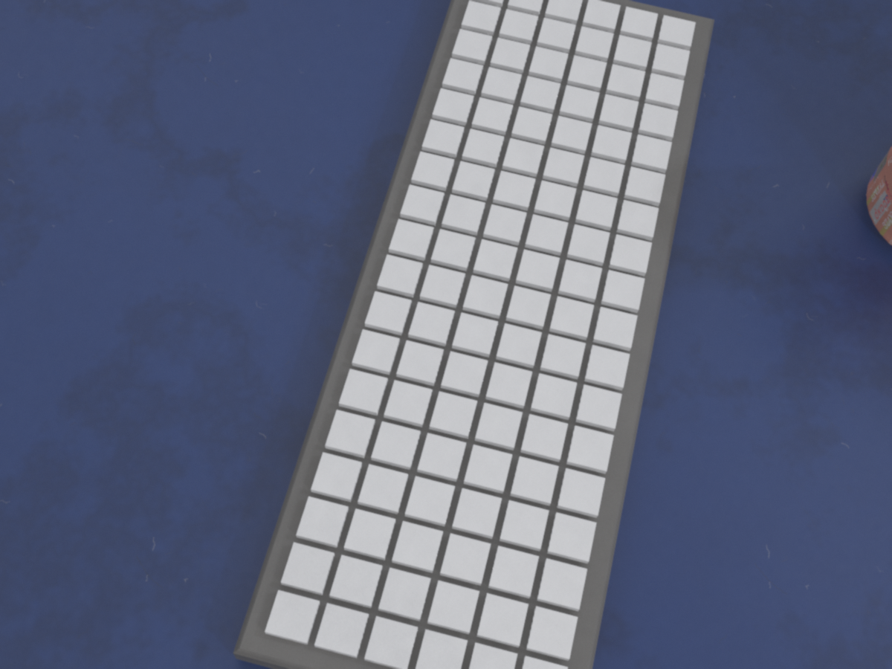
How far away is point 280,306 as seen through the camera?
50.2 cm

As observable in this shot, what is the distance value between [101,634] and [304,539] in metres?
0.084

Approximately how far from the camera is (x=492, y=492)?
45.3 cm

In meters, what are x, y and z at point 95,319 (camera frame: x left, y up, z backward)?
(0.151, 0.007, -0.494)

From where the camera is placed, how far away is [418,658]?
419mm

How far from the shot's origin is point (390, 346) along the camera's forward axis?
1.565 feet

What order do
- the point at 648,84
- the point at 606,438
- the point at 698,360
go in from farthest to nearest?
the point at 648,84 > the point at 698,360 > the point at 606,438

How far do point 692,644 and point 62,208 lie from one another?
1.086ft

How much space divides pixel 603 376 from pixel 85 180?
25.3cm

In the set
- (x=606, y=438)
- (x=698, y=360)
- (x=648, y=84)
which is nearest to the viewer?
(x=606, y=438)

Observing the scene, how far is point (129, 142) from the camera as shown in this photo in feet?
1.763

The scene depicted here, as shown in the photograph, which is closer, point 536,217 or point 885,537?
point 885,537

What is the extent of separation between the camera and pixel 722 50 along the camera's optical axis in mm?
582

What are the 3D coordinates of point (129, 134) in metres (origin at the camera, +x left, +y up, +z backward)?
(0.149, 0.094, -0.540)

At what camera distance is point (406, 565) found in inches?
17.21

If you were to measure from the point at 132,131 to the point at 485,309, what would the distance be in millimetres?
193

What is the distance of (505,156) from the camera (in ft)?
1.732

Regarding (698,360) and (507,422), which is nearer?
(507,422)

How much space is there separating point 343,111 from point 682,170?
163 mm

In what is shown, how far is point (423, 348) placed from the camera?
0.477 meters

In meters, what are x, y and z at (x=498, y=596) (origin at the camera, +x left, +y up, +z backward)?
(-0.020, -0.099, -0.431)

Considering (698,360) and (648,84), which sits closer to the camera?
(698,360)

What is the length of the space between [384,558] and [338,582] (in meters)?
0.020
